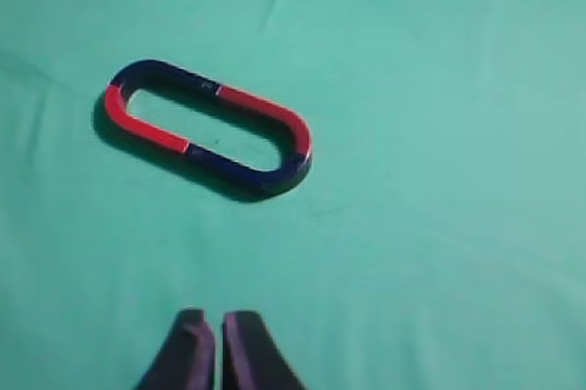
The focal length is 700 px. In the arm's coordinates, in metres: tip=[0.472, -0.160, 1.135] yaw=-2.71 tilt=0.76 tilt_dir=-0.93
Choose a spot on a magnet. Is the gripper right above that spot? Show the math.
Magnet: pixel (252, 171)
Spot straight below the gripper: (310, 352)
Error right in the image: about -0.032 m
Error up in the image: about 0.118 m
Image right, in the arm's axes = (cos(yaw), sin(yaw)) = (cos(-2.71), sin(-2.71)) = (-0.908, -0.418)
Image up, in the arm's axes = (-sin(yaw), cos(yaw)) = (0.418, -0.908)
Move = error right * image right + error up * image up = -0.032 * (-0.908, -0.418) + 0.118 * (0.418, -0.908) = (0.078, -0.094) m
Target = tip + move = (0.472, -0.160) + (0.078, -0.094) = (0.550, -0.254) m
Distance to move = sqrt(0.078^2 + (-0.094)^2) = 0.122 m
Lined up (within 0.02 m)? 0.122 >= 0.02, so no
